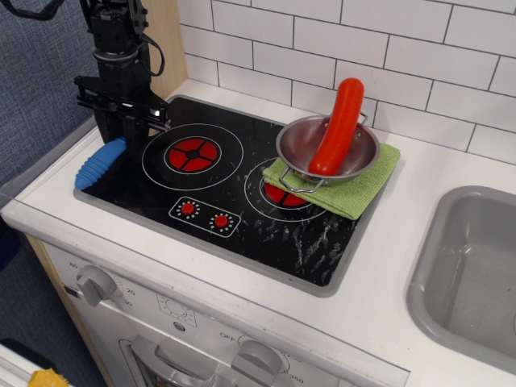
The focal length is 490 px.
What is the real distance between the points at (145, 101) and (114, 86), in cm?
3.1
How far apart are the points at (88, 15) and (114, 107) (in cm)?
9.2
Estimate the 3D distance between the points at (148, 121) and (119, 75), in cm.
5.2
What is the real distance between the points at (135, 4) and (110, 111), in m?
0.11
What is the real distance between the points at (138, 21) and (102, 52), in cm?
4.2
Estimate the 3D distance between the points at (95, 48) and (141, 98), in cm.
5.9
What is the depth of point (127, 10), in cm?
42.1
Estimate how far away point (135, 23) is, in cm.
41.9
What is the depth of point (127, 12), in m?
0.42
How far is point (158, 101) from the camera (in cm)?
46.2
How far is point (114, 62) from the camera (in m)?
0.43
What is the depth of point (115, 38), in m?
0.42
